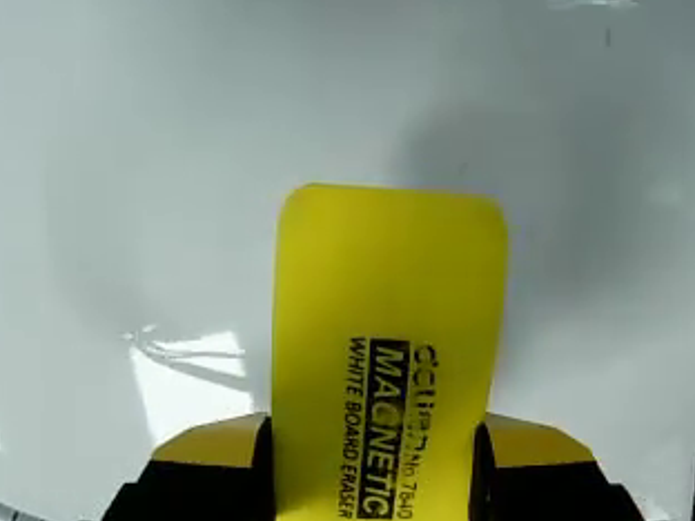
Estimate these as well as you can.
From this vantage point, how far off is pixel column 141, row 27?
Close to 7.9 inches.
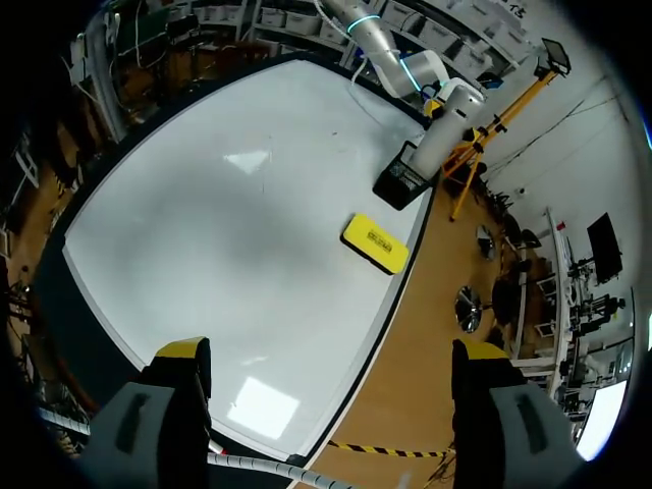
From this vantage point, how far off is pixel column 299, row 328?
Close to 10.8 inches.
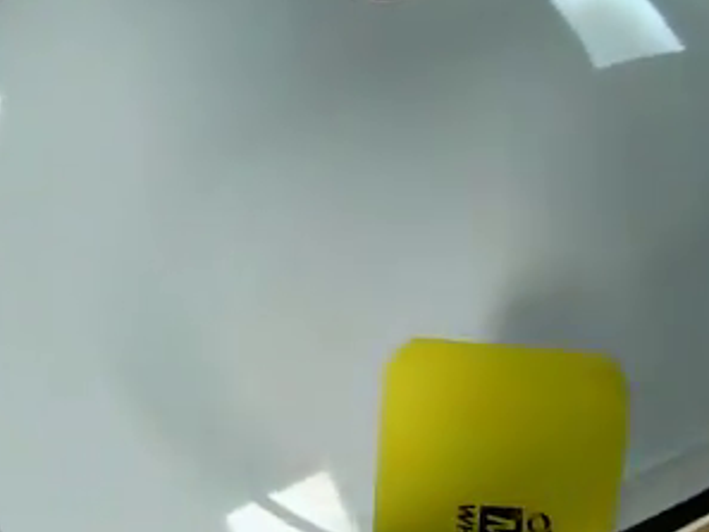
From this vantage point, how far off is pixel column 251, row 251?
Close to 8.3 inches.
